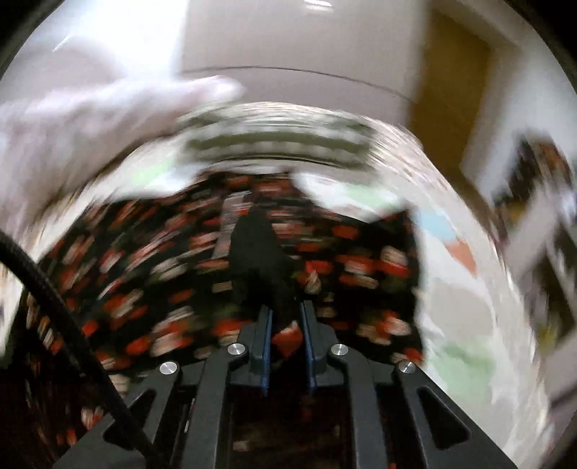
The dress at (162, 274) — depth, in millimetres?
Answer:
196 mm
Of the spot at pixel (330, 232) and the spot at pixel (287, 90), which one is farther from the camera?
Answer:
the spot at pixel (287, 90)
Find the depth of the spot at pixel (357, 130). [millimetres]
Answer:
372 mm
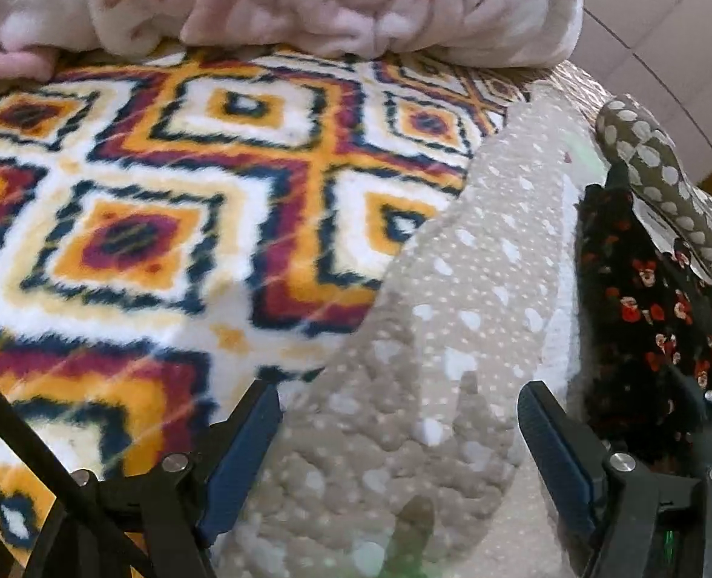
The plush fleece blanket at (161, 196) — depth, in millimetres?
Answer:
154 mm
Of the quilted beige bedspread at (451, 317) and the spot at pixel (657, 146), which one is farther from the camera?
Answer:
the spot at pixel (657, 146)
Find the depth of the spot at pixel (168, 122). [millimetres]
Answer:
177 mm
